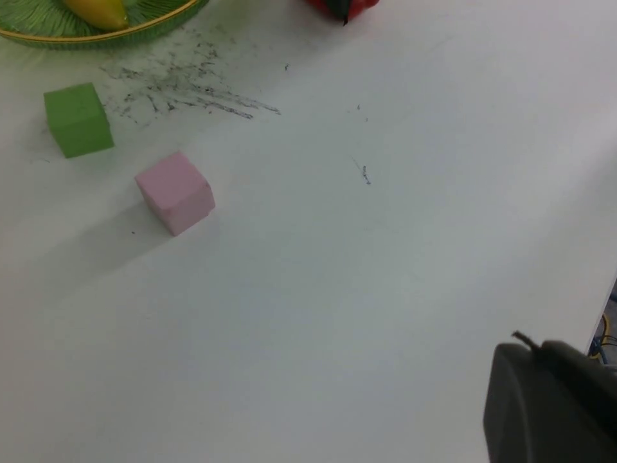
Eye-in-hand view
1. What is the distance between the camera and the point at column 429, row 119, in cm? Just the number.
45.9
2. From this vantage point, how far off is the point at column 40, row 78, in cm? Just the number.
46.3
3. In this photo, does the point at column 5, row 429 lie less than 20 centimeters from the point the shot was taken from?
no
